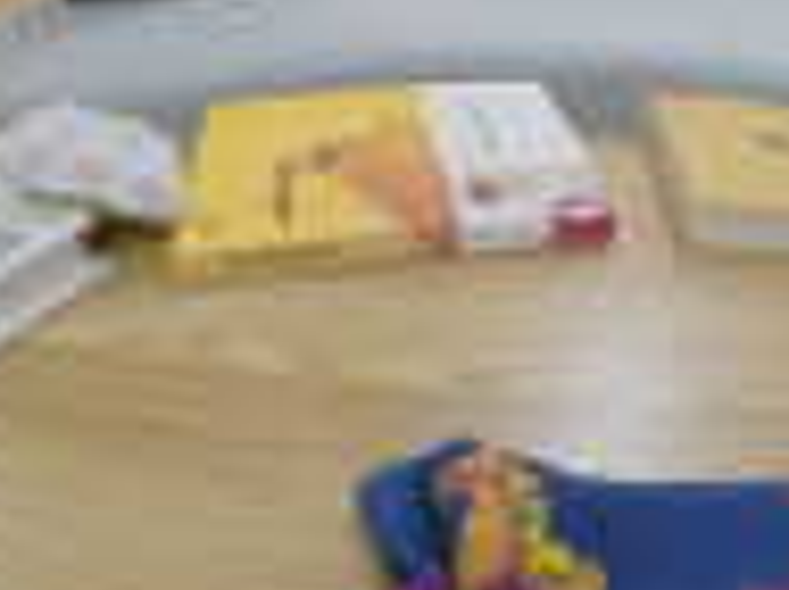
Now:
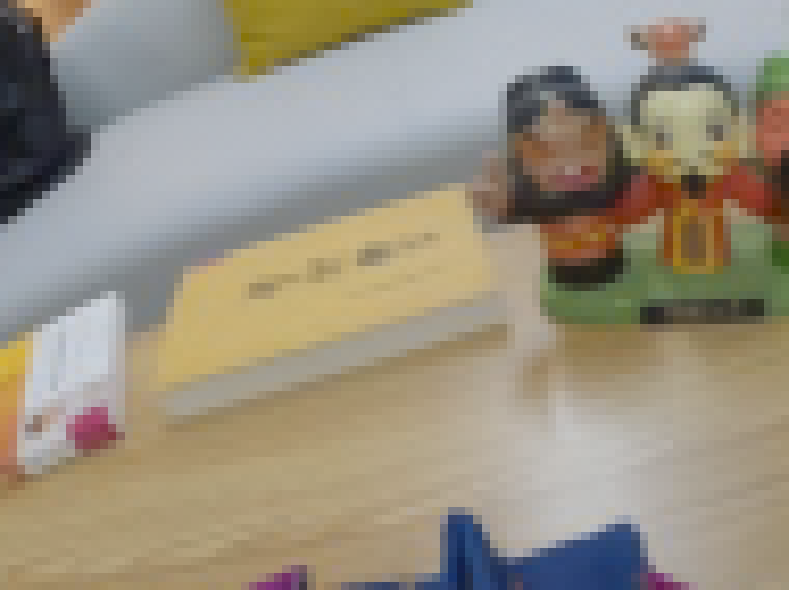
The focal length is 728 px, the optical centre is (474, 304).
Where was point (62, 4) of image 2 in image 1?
out of view
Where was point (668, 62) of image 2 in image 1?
out of view
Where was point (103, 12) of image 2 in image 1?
out of view
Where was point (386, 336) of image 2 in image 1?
out of view
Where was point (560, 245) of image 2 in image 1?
out of view
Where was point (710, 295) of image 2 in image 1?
out of view
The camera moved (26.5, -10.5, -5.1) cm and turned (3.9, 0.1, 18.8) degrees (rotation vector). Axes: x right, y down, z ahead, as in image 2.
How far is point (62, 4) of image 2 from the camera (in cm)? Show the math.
In image 1: out of view, so can't triangulate
Depth ≈ 239.7 cm
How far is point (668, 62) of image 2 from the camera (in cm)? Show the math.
In image 1: out of view, so can't triangulate
Depth ≈ 33.5 cm
